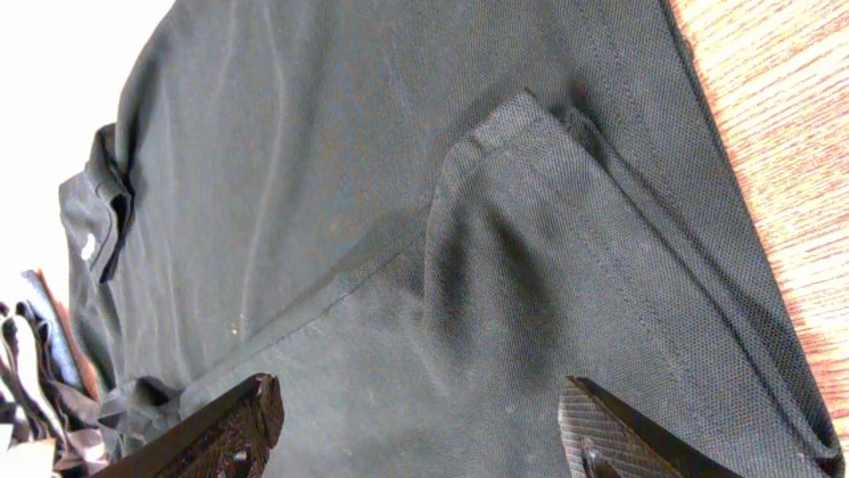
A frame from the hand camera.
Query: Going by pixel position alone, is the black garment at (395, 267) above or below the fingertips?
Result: Above
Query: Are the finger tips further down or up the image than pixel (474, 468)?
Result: Up
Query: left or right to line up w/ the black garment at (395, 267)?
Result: Left
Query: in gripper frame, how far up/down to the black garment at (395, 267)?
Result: Down 1.0 in
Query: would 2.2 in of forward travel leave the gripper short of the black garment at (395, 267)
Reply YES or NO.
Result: YES
